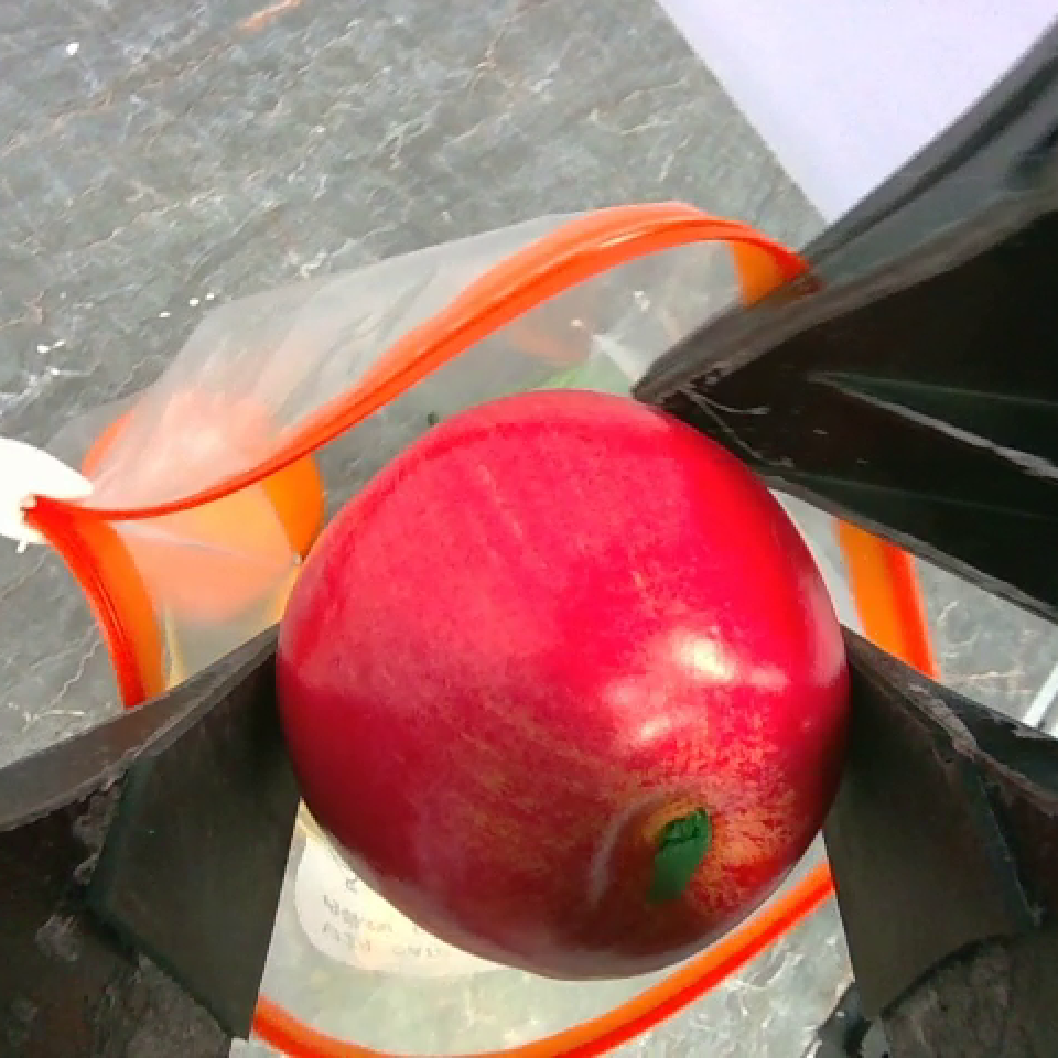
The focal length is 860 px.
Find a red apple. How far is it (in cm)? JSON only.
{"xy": [565, 662], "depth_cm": 9.1}
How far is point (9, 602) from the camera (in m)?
0.291
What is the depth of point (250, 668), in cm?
11.9
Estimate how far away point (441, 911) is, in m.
0.096
